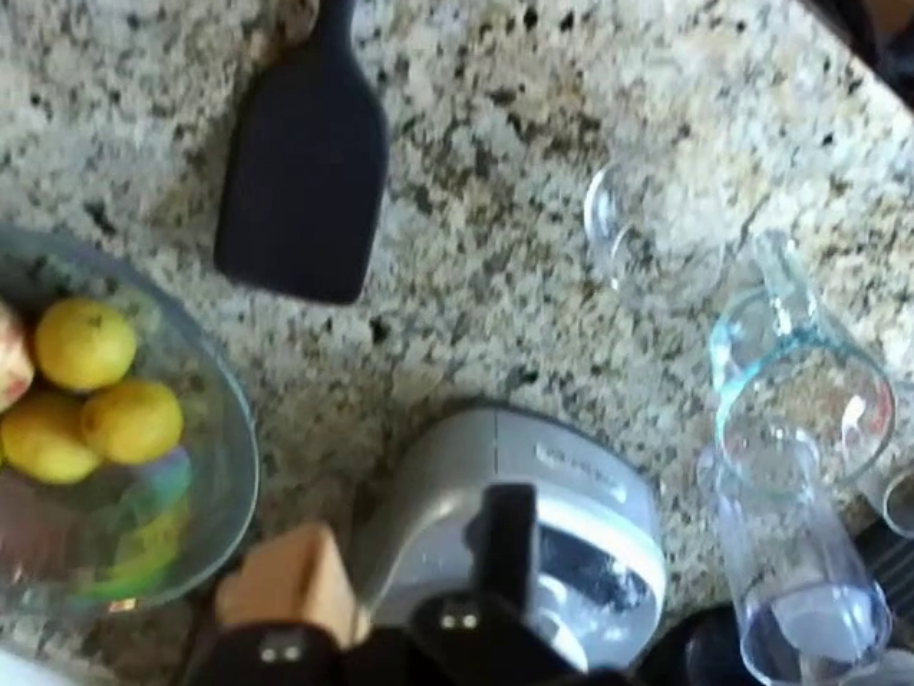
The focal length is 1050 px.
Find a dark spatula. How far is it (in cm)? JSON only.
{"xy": [304, 172], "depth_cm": 64.4}
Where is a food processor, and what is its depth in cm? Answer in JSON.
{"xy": [490, 445], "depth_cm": 71.3}
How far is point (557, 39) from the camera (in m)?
0.62
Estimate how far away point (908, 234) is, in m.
0.72
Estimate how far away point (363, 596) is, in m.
0.72
